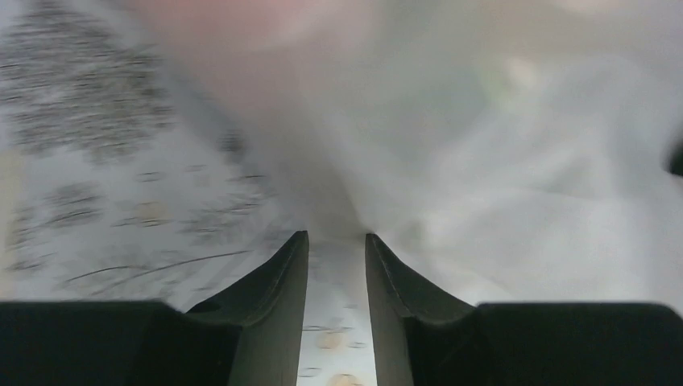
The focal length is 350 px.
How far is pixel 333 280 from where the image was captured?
0.513ft

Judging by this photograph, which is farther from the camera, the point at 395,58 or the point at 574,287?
the point at 574,287

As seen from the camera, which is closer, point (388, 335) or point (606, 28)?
point (388, 335)

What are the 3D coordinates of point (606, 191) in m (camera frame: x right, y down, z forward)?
(0.133, -0.002, 0.173)

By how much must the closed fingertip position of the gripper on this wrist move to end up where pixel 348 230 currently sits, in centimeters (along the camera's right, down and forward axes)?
(0.4, -0.4, 0.5)

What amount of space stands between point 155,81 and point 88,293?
0.09 metres

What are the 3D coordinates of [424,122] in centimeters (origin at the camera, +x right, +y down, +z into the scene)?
(3.6, -3.3, 15.4)

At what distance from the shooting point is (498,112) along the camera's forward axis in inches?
6.26

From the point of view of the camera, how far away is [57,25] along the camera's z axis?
12.6 centimetres

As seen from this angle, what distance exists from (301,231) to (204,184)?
0.04 m

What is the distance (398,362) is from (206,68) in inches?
4.94

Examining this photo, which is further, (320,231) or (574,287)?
(574,287)

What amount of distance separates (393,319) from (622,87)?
0.17 m

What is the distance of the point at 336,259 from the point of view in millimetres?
155

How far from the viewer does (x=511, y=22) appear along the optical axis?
15.5cm

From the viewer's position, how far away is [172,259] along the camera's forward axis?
14.3 centimetres

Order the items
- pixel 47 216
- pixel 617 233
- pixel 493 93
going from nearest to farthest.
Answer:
1. pixel 47 216
2. pixel 493 93
3. pixel 617 233

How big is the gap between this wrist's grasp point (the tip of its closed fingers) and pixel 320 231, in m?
0.009

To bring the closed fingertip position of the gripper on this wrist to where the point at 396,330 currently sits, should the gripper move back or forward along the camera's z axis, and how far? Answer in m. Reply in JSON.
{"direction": "back", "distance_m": 0.078}

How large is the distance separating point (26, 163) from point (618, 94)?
259 mm

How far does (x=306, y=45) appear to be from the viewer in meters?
0.14

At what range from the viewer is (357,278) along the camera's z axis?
158mm

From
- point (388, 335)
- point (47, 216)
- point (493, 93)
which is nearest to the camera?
point (388, 335)

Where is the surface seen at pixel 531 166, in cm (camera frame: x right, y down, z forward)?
(9.1, -1.4, 16.5)

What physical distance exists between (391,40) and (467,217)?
0.09 meters

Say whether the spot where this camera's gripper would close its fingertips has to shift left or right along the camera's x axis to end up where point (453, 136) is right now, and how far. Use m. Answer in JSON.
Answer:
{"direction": "right", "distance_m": 0.052}

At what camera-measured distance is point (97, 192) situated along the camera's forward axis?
5.32 inches
